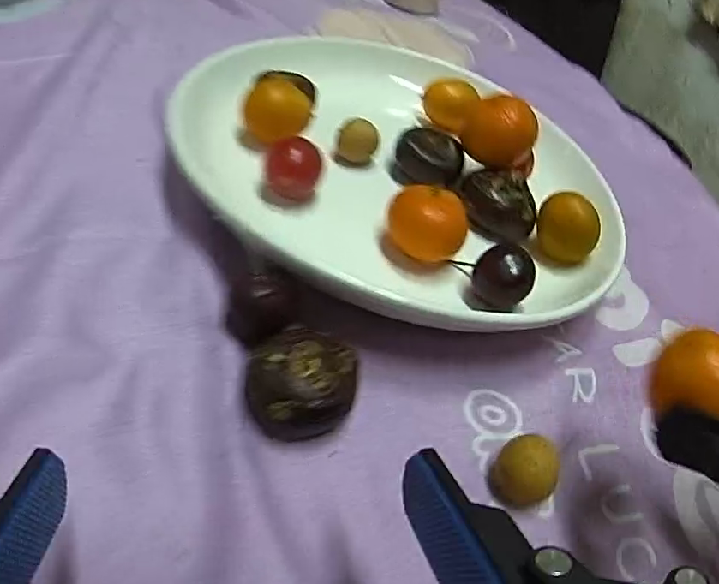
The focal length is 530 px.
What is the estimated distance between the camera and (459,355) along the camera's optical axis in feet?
0.727

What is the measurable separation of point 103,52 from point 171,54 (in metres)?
0.053

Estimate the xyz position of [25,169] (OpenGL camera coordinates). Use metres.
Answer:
(-0.169, 0.067, -0.227)

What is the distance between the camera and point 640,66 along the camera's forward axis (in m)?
1.439

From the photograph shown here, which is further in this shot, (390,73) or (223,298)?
(390,73)

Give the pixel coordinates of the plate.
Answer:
(223, 172)

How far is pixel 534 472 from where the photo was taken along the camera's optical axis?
172 mm

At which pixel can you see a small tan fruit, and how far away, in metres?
(524, 469), 0.173 metres

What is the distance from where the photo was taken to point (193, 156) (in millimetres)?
216

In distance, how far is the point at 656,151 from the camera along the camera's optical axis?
0.439m

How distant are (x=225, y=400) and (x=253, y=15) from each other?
0.408 metres

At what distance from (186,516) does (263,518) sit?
2.4 cm

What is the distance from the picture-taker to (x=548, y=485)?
0.173 metres

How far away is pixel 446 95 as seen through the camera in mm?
323

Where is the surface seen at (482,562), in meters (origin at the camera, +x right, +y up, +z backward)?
(0.023, -0.045, -0.080)

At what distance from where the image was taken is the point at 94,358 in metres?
0.171

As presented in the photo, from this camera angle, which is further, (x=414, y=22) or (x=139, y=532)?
(x=414, y=22)

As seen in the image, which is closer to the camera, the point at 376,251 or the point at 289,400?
the point at 289,400

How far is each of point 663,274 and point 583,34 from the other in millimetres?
1451
